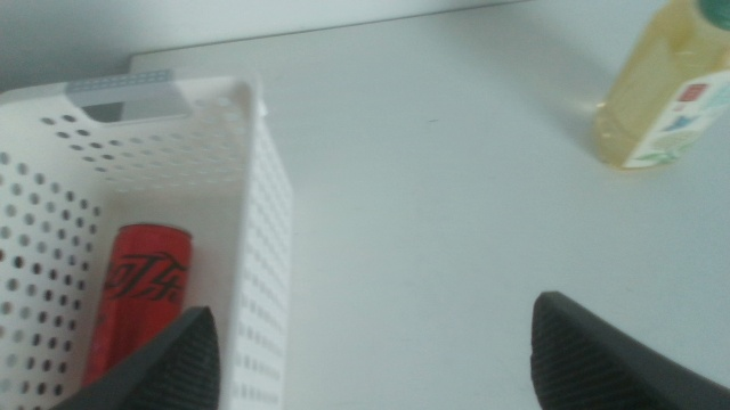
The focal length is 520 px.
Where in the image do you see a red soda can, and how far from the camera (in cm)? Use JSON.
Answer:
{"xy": [136, 297], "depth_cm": 34.9}

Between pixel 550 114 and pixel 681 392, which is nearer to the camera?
pixel 681 392

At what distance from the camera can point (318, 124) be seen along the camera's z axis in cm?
46.2

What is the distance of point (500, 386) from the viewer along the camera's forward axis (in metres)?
0.351

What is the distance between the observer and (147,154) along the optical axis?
1.264 feet

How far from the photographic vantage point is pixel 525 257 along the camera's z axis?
38.5cm

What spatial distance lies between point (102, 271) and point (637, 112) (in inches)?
16.47

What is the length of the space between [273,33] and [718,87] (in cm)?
37.6

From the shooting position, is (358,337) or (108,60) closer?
(358,337)

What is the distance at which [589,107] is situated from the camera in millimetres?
431

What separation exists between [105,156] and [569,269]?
351mm

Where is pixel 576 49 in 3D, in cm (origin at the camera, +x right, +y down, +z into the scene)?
(18.5, -13.7, 45.6)

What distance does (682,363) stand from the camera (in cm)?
34.2

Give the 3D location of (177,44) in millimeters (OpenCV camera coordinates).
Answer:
(-187, -160, 517)

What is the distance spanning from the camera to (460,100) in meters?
0.452

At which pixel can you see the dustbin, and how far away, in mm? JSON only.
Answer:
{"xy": [261, 228], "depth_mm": 312}

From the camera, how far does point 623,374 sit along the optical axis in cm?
8.3

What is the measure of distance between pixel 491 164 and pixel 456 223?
0.059 metres

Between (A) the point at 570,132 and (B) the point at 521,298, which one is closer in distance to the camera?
(B) the point at 521,298
